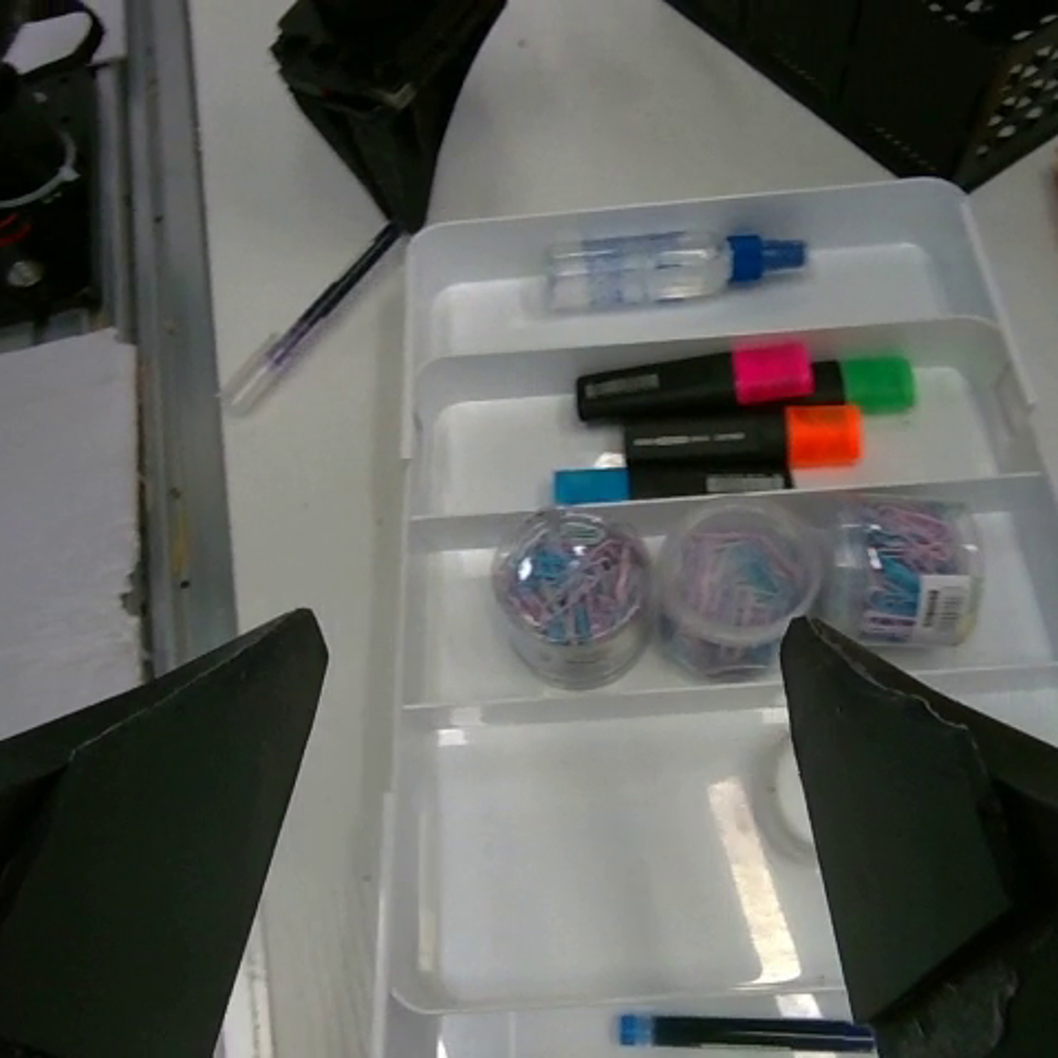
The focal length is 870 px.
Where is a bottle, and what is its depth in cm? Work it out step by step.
Location: (671, 265)
Endpoints: (547, 278), (806, 254)
Size in pixels = sqrt((806 - 547)**2 + (278 - 254)**2) = 260 px
Real size ~ 12.9 cm
Depth = focal length * real size / size in pixels = 870 * 12.9 / 260 = 43.2 cm
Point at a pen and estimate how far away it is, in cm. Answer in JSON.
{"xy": [265, 369], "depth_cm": 44.4}
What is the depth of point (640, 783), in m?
0.336
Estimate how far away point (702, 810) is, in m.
0.330
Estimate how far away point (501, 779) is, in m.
0.339
